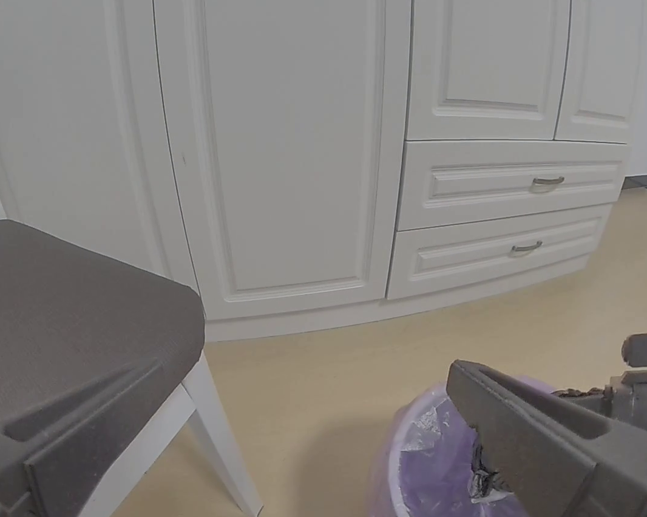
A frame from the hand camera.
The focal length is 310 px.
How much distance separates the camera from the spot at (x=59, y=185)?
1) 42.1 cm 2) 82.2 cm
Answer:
1
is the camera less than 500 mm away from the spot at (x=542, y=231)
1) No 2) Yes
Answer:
1
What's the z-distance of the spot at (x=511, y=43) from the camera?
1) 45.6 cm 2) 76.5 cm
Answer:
1
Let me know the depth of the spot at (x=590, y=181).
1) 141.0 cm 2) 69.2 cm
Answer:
2
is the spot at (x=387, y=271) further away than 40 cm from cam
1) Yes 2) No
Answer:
1
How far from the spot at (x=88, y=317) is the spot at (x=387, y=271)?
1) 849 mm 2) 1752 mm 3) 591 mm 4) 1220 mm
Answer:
3
